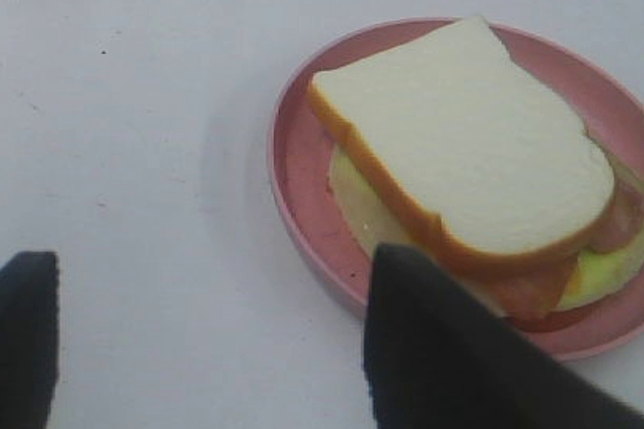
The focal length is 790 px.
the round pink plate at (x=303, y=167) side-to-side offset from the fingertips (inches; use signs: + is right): 2.1
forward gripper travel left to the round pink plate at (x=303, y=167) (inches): 10.8
